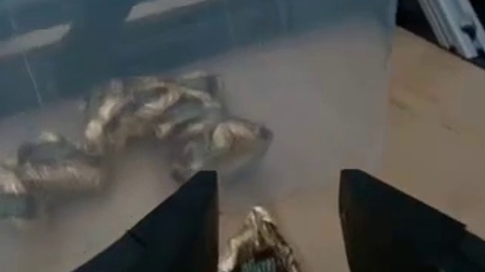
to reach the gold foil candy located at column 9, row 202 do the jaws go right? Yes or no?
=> no
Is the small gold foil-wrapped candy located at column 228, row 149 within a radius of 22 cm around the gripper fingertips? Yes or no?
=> yes
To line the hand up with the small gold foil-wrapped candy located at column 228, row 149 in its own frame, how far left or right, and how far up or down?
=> left: 1.1 cm, down: 3.4 cm
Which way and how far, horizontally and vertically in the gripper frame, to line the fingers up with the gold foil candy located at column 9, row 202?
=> left: 10.7 cm, down: 5.4 cm
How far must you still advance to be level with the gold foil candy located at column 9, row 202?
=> 8.5 cm
